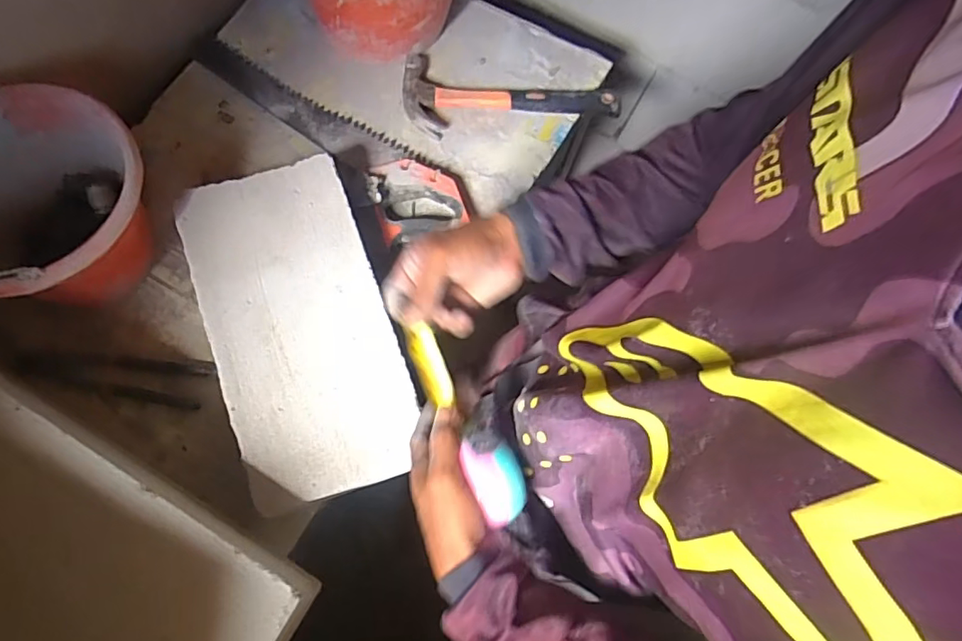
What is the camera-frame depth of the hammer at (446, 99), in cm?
75.6
